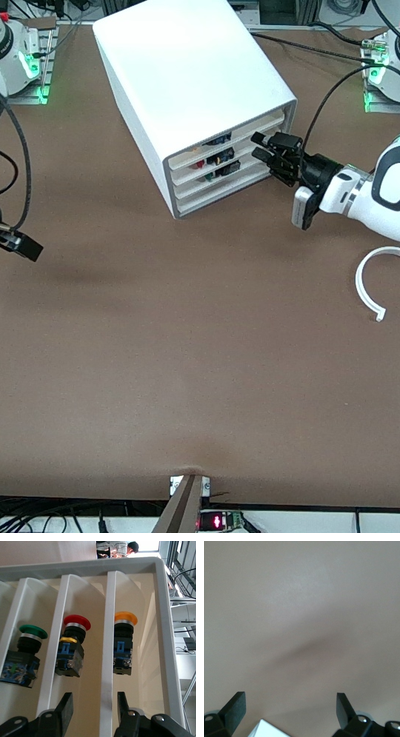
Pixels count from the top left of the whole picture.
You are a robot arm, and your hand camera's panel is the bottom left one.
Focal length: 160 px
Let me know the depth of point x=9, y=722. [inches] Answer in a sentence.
The z-distance from the camera to point x=9, y=722 is 4 inches.
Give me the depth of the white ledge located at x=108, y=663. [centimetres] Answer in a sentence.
Relative to the camera, the white ledge located at x=108, y=663 sits at a depth of 17 centimetres.
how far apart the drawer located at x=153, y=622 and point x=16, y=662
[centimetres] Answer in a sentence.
Between the drawer located at x=153, y=622 and point x=16, y=662, the distance is 18 centimetres.
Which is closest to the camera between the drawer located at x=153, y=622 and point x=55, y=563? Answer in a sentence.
Of the drawer located at x=153, y=622 and point x=55, y=563, the lower depth value goes to the drawer located at x=153, y=622.
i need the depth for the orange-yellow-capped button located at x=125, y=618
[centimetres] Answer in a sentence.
Looking through the camera, the orange-yellow-capped button located at x=125, y=618 is about 21 centimetres away.
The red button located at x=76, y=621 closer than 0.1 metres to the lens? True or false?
false
